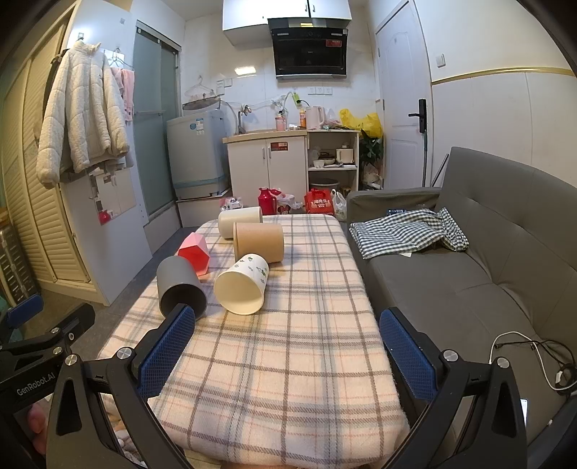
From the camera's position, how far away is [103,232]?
3.299 ft

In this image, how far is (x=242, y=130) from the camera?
204.2 centimetres

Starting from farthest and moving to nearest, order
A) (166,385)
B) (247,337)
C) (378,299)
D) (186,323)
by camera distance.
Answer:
(378,299) → (247,337) → (166,385) → (186,323)

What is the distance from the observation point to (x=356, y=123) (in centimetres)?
187.8

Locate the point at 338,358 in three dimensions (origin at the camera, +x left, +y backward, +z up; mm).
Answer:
(-58, -231, -136)

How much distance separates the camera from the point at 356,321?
28.1 cm

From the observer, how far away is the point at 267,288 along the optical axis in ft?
1.19

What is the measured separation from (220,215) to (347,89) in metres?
2.21

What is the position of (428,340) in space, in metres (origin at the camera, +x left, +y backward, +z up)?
(-0.057, -0.071, -0.040)

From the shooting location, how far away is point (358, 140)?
6.108 feet

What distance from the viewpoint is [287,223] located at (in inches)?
23.82

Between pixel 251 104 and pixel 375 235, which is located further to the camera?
pixel 251 104

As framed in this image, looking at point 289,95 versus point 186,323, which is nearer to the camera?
point 186,323

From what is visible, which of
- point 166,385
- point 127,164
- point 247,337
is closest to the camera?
point 166,385

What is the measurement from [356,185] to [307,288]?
6.299 feet

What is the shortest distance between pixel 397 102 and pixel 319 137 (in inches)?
33.25

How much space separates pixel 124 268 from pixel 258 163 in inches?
55.53

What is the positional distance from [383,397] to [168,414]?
0.753 ft

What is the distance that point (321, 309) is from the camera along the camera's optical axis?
1.018 ft

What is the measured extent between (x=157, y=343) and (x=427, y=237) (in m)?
0.97

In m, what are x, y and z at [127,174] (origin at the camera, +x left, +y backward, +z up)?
(1.148, -1.225, 0.484)

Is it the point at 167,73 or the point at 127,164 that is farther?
the point at 167,73

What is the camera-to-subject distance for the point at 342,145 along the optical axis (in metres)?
2.02
